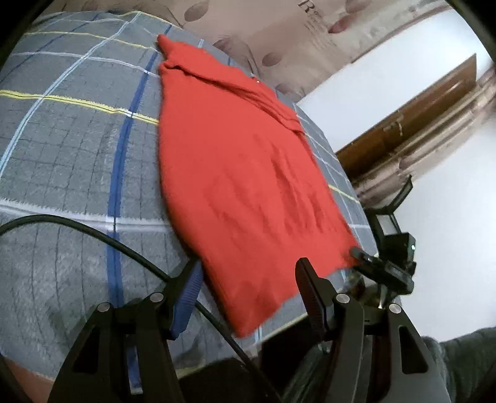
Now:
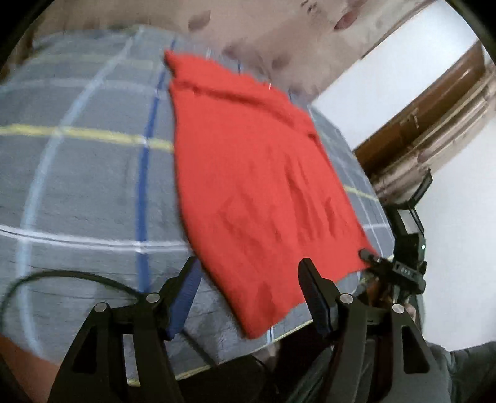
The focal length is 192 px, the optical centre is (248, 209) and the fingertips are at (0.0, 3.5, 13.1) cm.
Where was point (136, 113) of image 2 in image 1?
[123, 88]
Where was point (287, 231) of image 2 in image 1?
[275, 220]
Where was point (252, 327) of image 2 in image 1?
[241, 324]
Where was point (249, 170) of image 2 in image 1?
[236, 155]
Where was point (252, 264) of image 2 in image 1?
[238, 252]
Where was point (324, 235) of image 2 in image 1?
[311, 229]
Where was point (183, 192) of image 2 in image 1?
[166, 170]
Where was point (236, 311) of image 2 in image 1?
[222, 304]
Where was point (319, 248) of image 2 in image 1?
[307, 241]
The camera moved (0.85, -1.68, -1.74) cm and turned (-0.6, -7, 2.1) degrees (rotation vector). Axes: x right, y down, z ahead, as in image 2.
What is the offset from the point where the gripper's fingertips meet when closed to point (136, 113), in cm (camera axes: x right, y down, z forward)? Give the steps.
In image 1: (123, 88)
Lens distortion: too large to triangulate
Depth ≈ 17.8 cm
Right of the camera ≈ -13.3 cm
Down from the camera ≈ -11.4 cm
From the fingertips = (right, down, depth) − fingertips = (-13.3, -11.4, 17.8) − (0.0, 3.5, 13.1) = (-13.3, -14.9, 4.7) cm
Would the fingertips close on that exact spot? no
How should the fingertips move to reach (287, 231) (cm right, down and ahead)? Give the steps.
In image 1: (275, 220)
Lens distortion: small
Corrected for the turn = (275, 220) rotated by (0.6, 7, -2.1) degrees = (300, 217)
Disparity in y = 217 − 231 = -14 px
Pixels from centre = 217 − 209 = 8 px
Depth = (focal length × move down − pixels from centre × move ahead) ÷ disparity = (192 × (-1.68) − 8 × (-1.74)) ÷ (-14) = (-322.56 − (-13.92)) ÷ (-14) = -308.64 ÷ (-14) = 22.0 cm
Right of the camera = (x − centre x) × depth ÷ focal length = (287 − 248) × 22.0 ÷ 192 = 4.5 cm
Down from the camera = (y − centre y) × depth ÷ focal length = (231 − 209) × 22.0 ÷ 192 = 2.5 cm
From the fingertips = (right, down, depth) − fingertips = (4.5, 2.5, 22.0) − (0.0, 3.5, 13.1) = (4.5, -1.0, 8.9) cm
Would the fingertips close on that exact spot? no
